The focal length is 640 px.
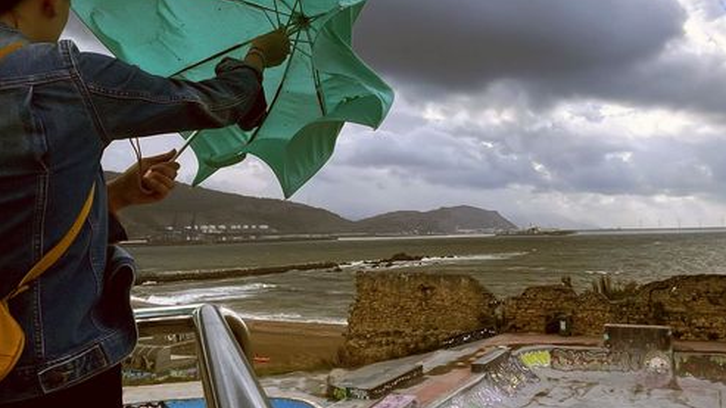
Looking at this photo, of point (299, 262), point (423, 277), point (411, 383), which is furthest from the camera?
point (299, 262)

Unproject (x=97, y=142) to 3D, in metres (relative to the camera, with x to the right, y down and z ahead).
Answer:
(-0.39, -0.10, 1.03)

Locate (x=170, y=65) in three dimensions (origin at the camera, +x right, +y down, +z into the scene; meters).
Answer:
(-0.51, -0.38, 1.81)

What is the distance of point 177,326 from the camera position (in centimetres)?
168

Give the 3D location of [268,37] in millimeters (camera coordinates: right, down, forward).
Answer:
(-179, -333, 1289)

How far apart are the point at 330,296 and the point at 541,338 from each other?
25.7 m

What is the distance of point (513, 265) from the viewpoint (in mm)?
60836

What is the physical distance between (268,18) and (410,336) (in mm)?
19026

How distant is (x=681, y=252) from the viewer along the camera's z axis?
74275 mm

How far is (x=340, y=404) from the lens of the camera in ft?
42.4

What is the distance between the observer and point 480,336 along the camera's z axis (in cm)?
2032

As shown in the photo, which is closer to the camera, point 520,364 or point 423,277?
point 520,364

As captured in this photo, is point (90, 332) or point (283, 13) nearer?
point (90, 332)

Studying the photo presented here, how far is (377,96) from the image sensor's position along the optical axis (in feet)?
5.85

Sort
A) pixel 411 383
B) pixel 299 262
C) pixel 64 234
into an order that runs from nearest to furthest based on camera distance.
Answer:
pixel 64 234, pixel 411 383, pixel 299 262

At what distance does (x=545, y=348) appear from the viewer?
17283 mm

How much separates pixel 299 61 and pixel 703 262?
207 ft

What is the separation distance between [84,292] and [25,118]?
0.28m

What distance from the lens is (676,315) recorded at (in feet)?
61.1

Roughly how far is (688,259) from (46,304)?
68477mm

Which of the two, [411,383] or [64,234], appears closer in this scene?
[64,234]

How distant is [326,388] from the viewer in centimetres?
1537

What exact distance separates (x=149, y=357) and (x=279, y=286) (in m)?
31.2
